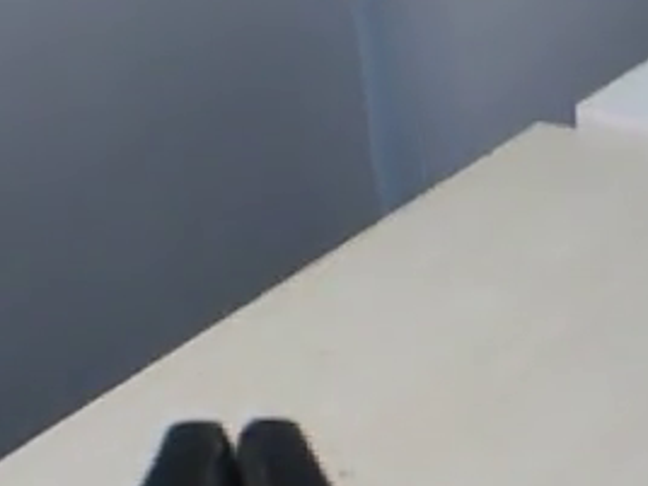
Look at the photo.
(1) Give an estimate of the distance between pixel (257, 66) and pixel (482, 177).
A. 0.284 metres
B. 0.144 metres
Solution: A
(2) farther from camera: pixel (155, 373) or pixel (482, 177)?
A. pixel (482, 177)
B. pixel (155, 373)
Solution: A
(3) If you measured from the camera, would pixel (644, 177) or pixel (235, 201) be closer?
A. pixel (644, 177)
B. pixel (235, 201)
Solution: A
(4) I want to know how far pixel (102, 71) is from pixel (139, 124).
A. 0.701 metres
B. 0.321 metres
C. 0.067 metres
D. 0.147 metres
Solution: C
